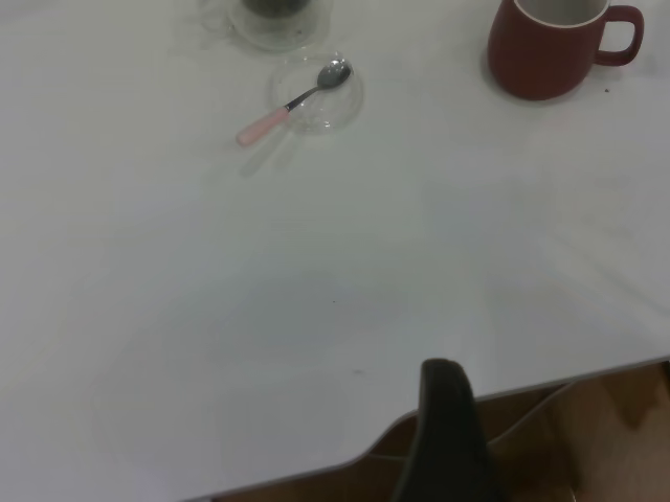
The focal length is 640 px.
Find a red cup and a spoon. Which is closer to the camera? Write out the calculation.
Red cup: at (542, 41), depth ≈ 51.2 cm
Spoon: at (336, 72), depth ≈ 59.6 cm
Compare the depths: 51.2 < 59.6
Closer to the camera: red cup
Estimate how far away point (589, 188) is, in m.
0.542
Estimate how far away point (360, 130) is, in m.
0.572
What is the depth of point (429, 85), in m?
0.591
